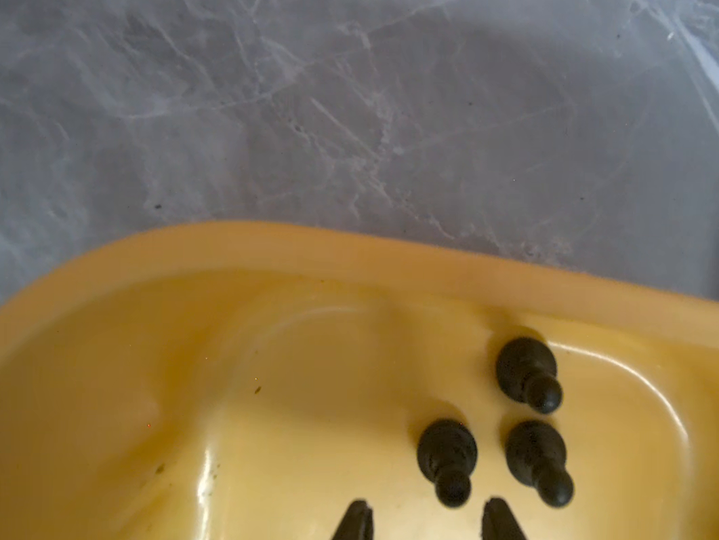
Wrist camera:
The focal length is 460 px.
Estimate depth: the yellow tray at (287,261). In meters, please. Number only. 0.06
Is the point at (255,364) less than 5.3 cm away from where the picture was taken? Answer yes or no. No.
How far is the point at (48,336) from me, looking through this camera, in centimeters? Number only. 7
